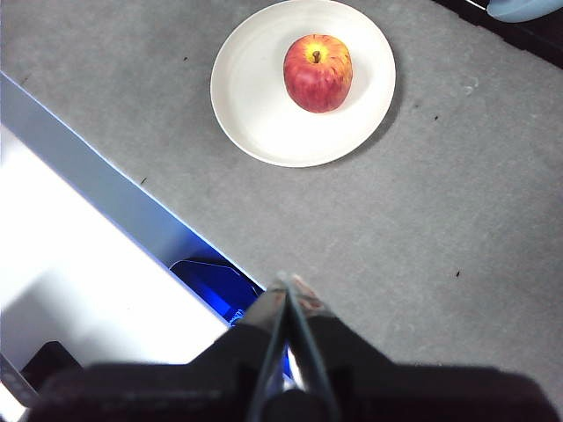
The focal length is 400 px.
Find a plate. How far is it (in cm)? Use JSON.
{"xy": [257, 113], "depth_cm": 45.2}
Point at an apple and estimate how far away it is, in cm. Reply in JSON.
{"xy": [318, 63], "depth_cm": 38.3}
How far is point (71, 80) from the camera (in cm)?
49.5
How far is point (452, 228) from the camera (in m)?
0.396
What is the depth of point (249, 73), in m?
0.467
